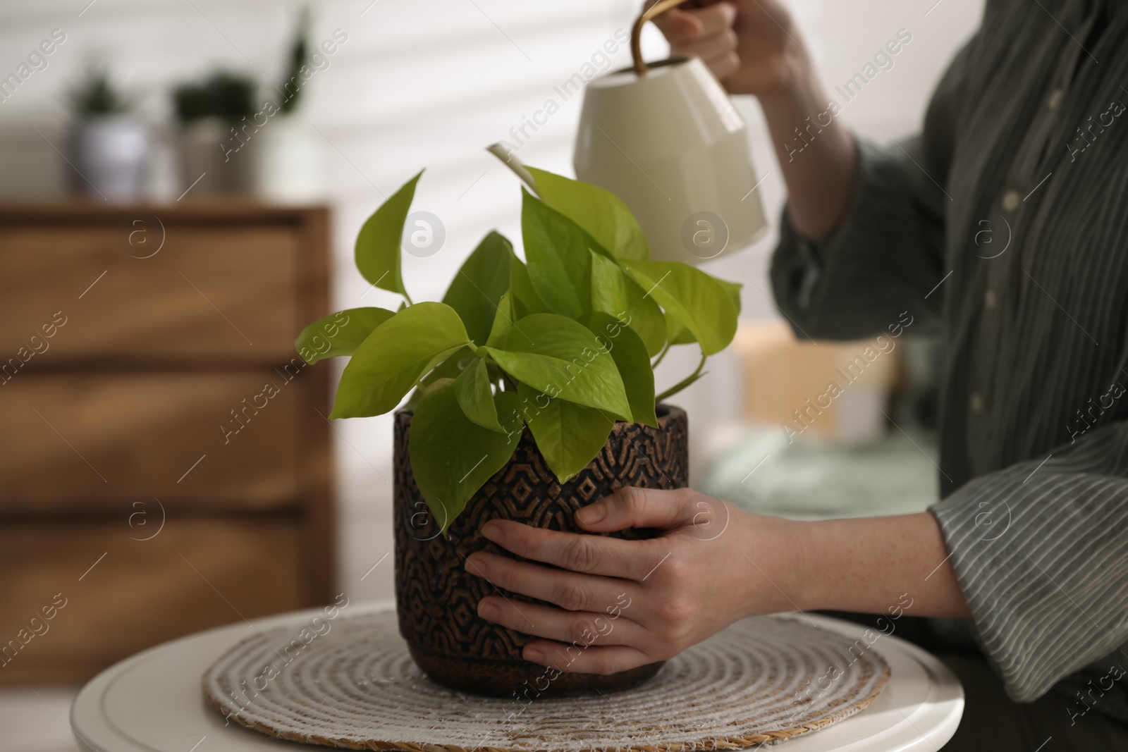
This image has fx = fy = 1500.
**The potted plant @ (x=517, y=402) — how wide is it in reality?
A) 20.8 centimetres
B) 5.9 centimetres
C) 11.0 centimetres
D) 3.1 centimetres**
A

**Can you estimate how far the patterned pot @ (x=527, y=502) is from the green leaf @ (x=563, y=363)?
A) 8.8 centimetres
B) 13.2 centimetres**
A

